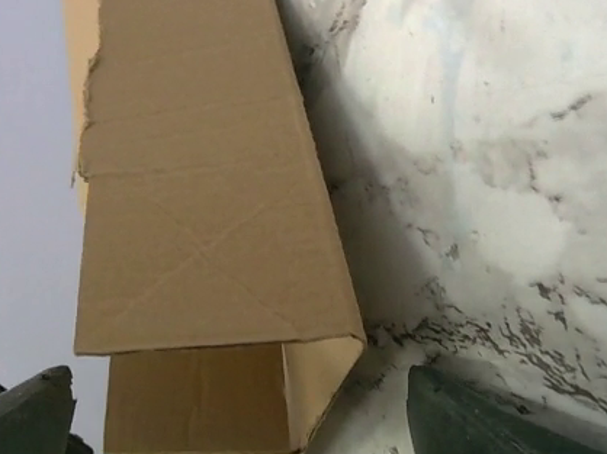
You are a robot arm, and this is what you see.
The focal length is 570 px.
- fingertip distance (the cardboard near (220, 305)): 3.0 cm.
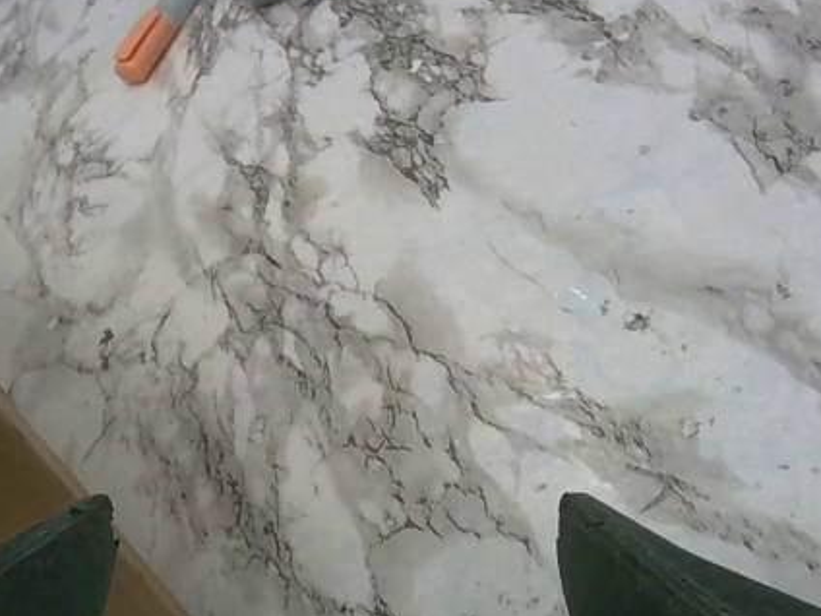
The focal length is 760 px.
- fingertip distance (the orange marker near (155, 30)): 42.3 cm.
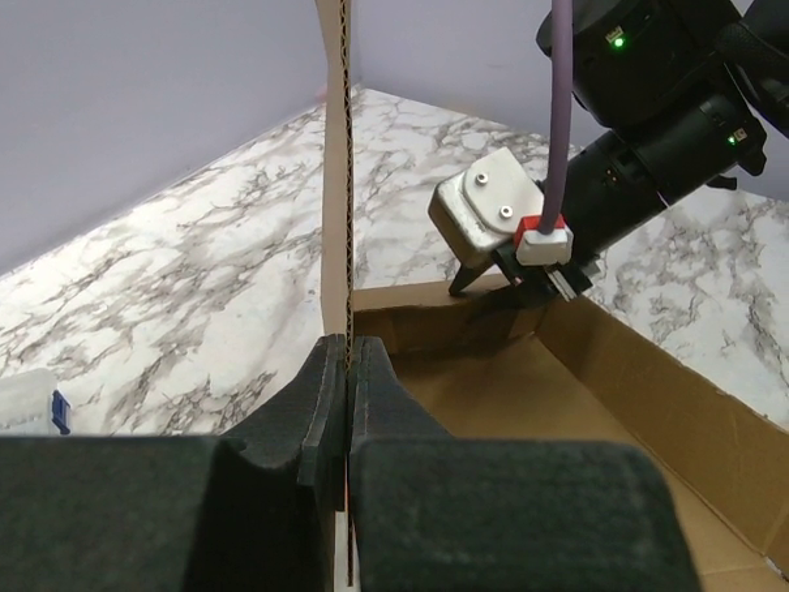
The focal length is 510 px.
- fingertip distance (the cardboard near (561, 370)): 31.9 cm.
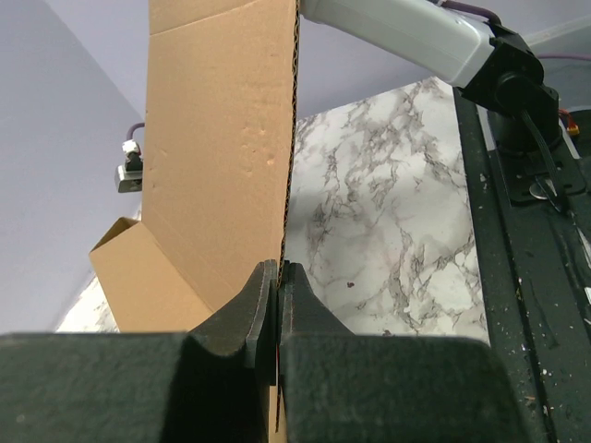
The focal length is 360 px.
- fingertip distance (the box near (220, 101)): 11.3 cm.
